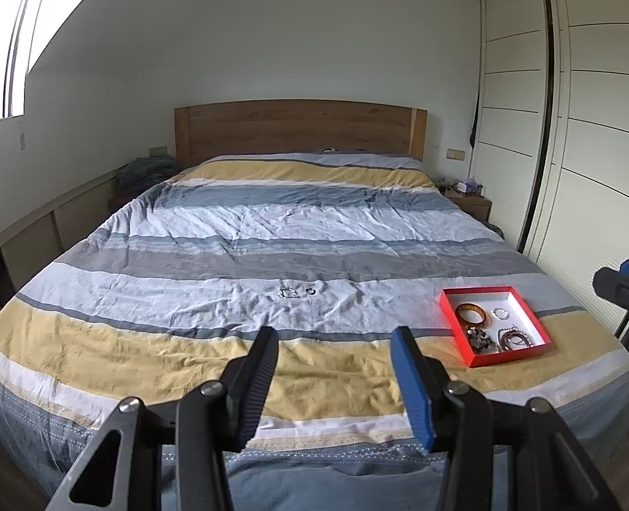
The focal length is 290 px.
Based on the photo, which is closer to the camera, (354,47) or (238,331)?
(238,331)

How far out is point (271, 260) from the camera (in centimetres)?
77.7

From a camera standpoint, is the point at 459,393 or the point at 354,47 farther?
the point at 354,47

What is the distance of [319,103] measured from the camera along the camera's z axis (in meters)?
1.827

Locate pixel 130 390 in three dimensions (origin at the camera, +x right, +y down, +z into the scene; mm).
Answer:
(-311, 221, 372)

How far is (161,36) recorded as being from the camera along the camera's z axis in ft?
4.962

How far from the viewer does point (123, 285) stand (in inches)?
24.74

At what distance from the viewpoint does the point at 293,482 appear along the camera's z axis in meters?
0.250

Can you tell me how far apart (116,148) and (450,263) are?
2226mm

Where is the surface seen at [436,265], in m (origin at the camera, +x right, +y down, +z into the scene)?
(0.341, 0.028, 0.760)

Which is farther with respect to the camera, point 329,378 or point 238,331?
point 238,331

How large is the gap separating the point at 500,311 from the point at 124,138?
8.100ft

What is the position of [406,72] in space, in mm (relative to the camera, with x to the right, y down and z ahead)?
(657, -1368, 1767)

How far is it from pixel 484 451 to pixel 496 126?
2311mm

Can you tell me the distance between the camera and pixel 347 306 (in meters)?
0.612

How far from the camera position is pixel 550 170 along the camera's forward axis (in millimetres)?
1223

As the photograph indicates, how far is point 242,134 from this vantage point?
1890 mm

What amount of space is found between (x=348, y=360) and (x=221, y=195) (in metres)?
1.106

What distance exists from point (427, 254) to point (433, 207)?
0.565 meters

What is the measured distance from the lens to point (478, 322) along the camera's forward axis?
0.550 m

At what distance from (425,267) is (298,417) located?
0.544 metres

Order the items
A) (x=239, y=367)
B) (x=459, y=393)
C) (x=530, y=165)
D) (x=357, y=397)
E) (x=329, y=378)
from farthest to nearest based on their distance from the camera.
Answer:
(x=530, y=165), (x=329, y=378), (x=357, y=397), (x=239, y=367), (x=459, y=393)

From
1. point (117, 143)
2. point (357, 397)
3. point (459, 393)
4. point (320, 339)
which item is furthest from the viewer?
point (117, 143)
